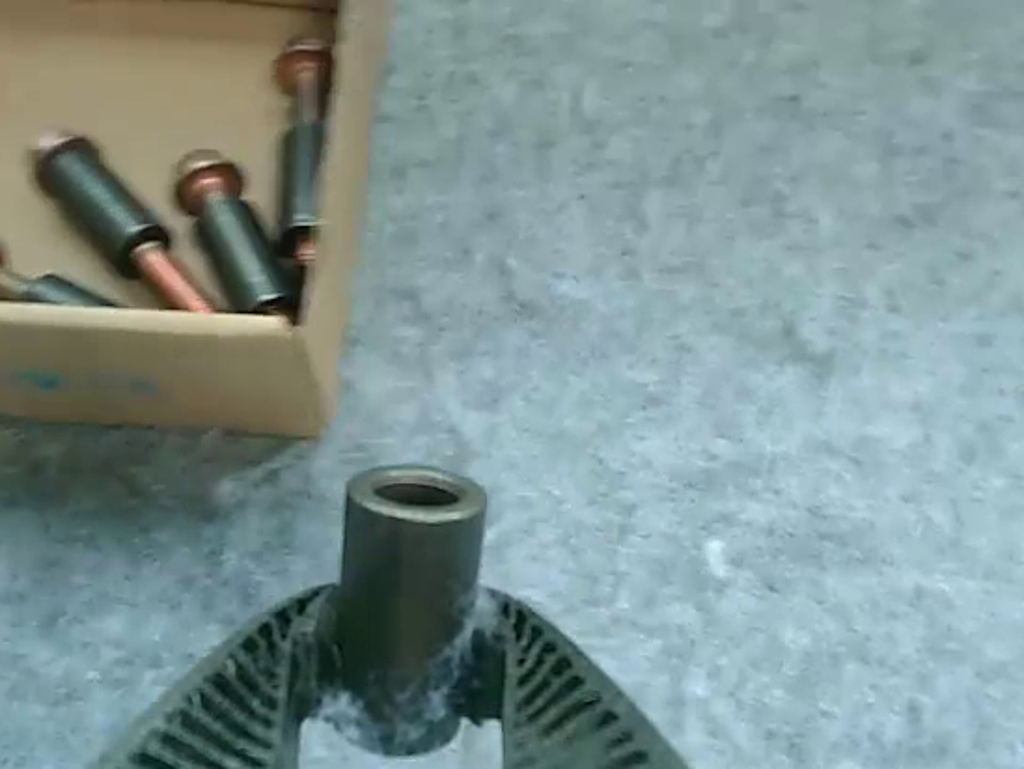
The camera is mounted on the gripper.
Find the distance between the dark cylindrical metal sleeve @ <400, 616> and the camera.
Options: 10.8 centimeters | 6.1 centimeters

10.8 centimeters

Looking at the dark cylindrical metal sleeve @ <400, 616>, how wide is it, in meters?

0.019 meters

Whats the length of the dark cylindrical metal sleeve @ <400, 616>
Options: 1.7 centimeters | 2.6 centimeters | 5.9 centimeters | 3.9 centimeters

3.9 centimeters

